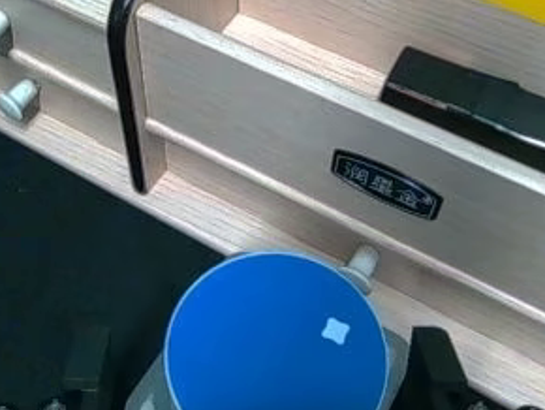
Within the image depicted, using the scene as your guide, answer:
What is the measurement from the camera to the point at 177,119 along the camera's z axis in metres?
0.224

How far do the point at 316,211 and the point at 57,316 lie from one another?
0.093 m

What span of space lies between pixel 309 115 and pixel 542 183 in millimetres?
57

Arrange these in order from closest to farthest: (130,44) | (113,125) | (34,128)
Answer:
(130,44), (113,125), (34,128)

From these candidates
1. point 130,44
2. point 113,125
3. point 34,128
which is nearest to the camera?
point 130,44

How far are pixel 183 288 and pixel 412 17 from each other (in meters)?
0.114

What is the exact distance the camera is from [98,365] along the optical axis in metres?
0.151

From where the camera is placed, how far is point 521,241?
186 millimetres

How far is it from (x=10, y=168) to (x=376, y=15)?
0.145m

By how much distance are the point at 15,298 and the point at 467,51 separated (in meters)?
0.164

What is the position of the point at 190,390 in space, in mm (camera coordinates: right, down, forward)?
(-19, 43, 177)

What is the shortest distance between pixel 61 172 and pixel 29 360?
71 mm

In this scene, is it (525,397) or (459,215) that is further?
(525,397)

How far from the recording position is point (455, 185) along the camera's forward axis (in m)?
0.182

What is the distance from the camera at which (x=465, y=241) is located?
0.647 feet

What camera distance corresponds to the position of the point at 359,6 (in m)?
0.227

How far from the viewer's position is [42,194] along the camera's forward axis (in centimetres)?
26.6

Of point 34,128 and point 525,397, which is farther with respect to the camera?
point 34,128

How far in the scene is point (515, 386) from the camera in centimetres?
23.3

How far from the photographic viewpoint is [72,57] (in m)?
0.229

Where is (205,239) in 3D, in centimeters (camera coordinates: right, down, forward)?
(-2.3, 1.1, 25.6)

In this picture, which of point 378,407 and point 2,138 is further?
point 2,138

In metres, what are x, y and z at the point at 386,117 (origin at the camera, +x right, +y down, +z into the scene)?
(0.027, -0.021, 0.178)
